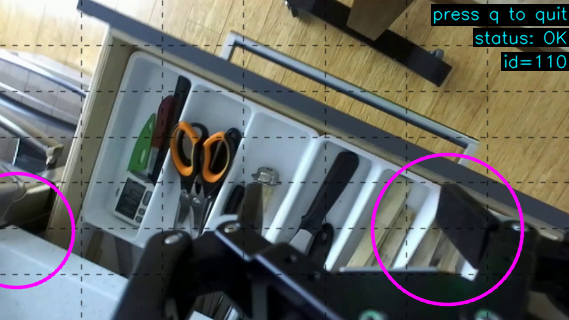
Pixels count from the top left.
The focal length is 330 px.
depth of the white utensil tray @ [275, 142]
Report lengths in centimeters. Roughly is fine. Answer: ~47cm.
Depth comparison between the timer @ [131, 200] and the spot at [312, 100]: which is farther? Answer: The timer @ [131, 200].
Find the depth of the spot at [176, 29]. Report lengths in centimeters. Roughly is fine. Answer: ~121cm.
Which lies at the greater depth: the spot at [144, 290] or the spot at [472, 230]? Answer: The spot at [472, 230].
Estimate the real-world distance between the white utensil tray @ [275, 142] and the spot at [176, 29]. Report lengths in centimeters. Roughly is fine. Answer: ~96cm.
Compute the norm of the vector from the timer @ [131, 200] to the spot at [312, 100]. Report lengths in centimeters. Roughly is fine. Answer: ~34cm.
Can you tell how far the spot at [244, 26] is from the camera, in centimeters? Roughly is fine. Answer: ~119cm.
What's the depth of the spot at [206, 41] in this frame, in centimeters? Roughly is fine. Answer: ~121cm.
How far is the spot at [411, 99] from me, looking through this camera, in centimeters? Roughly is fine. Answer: ~118cm.
